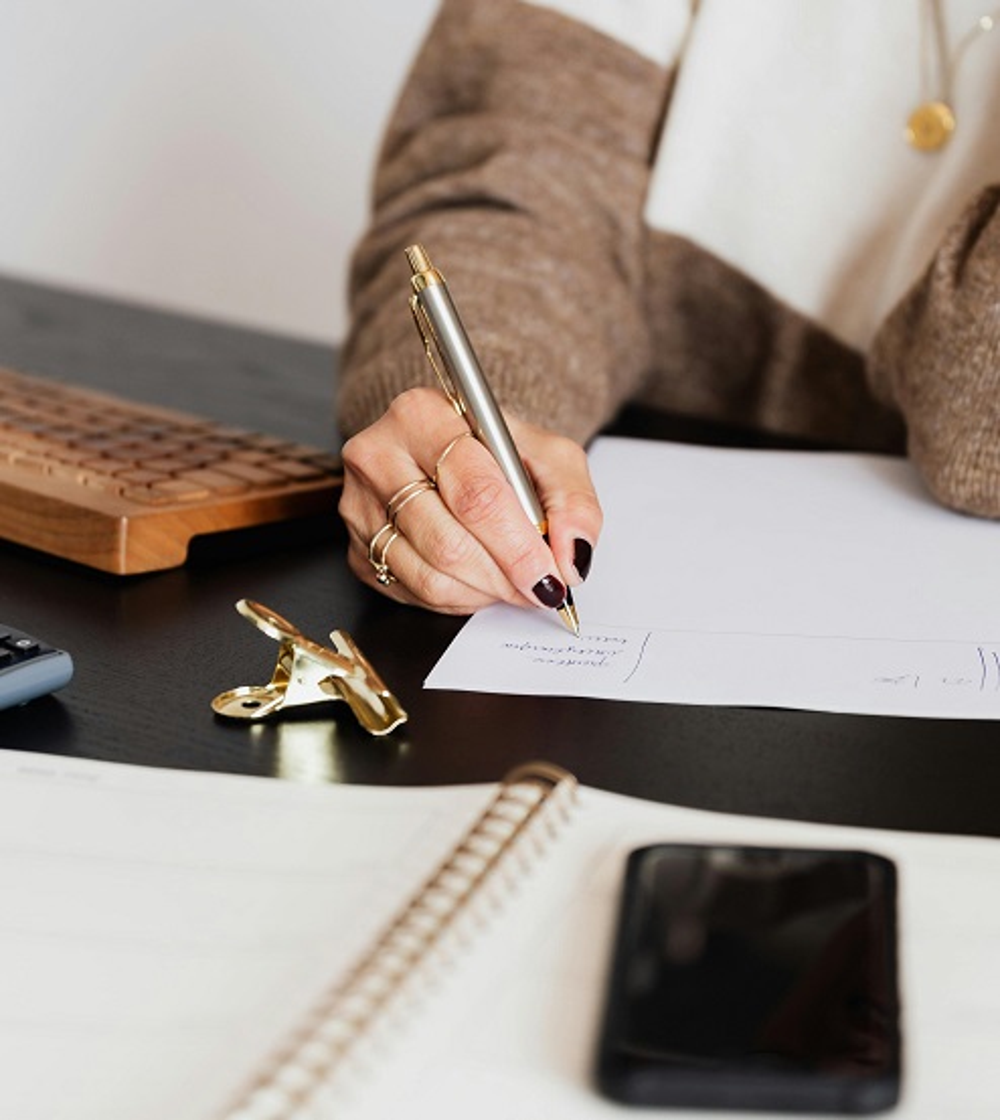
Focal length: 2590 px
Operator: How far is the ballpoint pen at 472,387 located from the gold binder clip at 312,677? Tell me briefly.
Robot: Somewhere around 14.9 centimetres.
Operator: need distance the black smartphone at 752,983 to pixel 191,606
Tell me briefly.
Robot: Just about 33.9 centimetres.
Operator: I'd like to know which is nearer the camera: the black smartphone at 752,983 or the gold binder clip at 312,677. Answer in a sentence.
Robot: The closer one is the black smartphone.
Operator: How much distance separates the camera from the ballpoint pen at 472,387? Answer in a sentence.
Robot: I'd estimate 88.8 centimetres.
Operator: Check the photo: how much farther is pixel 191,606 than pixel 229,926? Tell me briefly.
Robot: Around 24.0 centimetres, I think.
